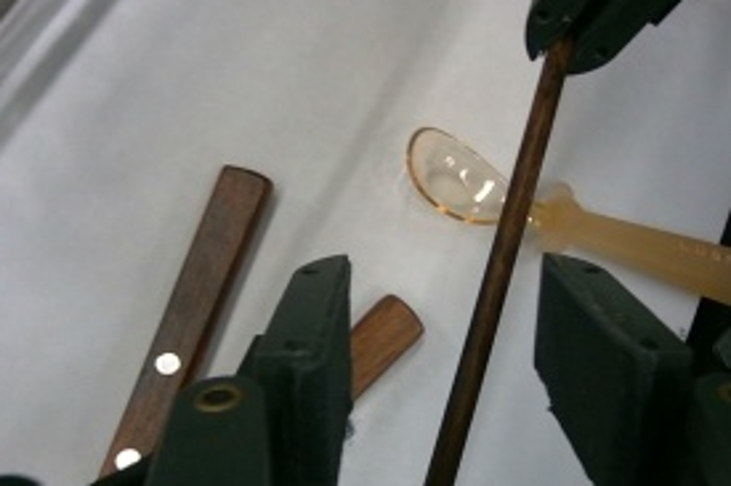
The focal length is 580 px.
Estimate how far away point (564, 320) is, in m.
0.093
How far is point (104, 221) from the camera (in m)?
0.174
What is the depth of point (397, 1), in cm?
20.7
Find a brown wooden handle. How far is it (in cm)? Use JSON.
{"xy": [224, 235], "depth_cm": 16.9}
